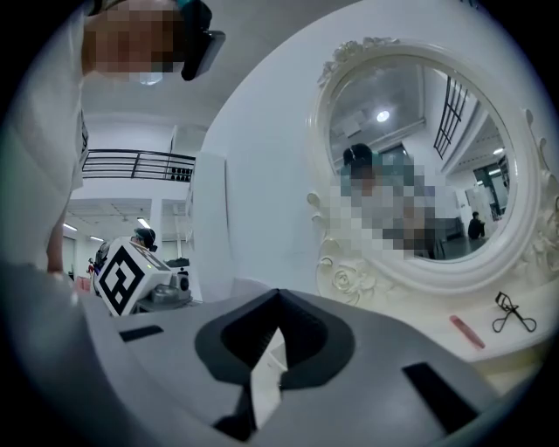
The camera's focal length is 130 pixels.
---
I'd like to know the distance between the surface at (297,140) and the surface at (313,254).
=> I get 41.4 centimeters.
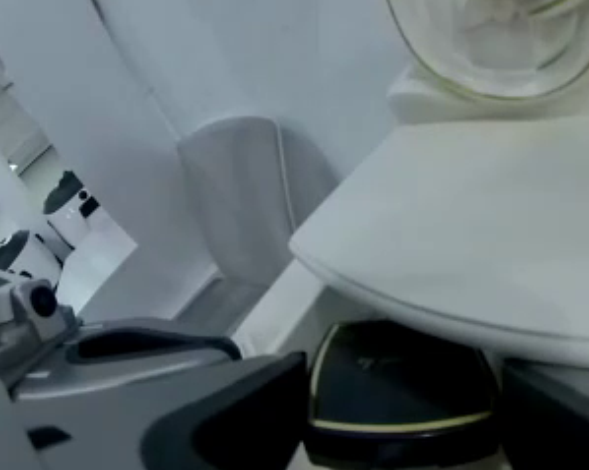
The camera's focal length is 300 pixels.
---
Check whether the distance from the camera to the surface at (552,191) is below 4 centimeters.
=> No.
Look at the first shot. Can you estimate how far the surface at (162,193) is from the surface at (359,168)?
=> It comes to 344.6 centimeters.
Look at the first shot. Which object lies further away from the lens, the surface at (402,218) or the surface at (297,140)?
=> The surface at (297,140) is more distant.
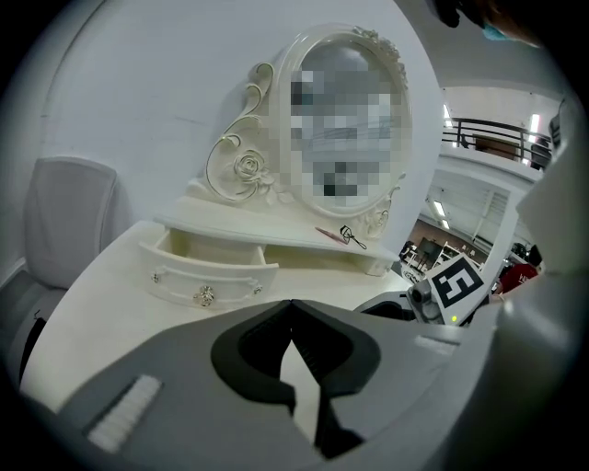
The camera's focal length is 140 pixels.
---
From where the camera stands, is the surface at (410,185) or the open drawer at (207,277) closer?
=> The open drawer at (207,277).
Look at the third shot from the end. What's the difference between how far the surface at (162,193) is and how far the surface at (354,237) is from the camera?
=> About 199.2 centimeters further away.
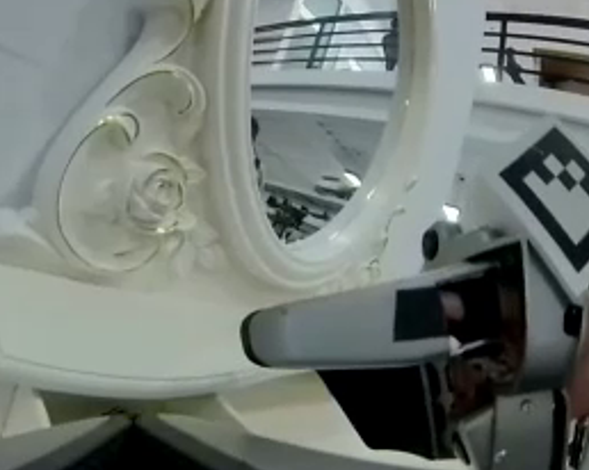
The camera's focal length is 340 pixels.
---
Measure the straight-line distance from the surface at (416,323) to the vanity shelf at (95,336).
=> Just about 17.1 centimeters.
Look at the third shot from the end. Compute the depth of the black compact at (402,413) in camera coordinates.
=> Around 9.2 centimeters.
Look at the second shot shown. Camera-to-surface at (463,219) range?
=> Estimated at 11.0 centimeters.
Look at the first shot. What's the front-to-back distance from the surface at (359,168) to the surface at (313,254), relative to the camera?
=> Something like 12.1 centimeters.
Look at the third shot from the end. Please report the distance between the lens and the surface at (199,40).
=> Close to 39.1 centimeters.
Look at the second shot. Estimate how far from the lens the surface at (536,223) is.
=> I'd say 8.5 centimeters.
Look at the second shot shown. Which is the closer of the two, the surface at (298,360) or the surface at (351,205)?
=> The surface at (298,360) is the nearer one.
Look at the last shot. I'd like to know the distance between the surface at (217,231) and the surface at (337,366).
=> The distance is about 25.0 centimeters.
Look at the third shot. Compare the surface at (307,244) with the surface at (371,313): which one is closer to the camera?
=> Looks like the surface at (371,313).
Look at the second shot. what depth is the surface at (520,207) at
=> Around 9.5 centimeters.
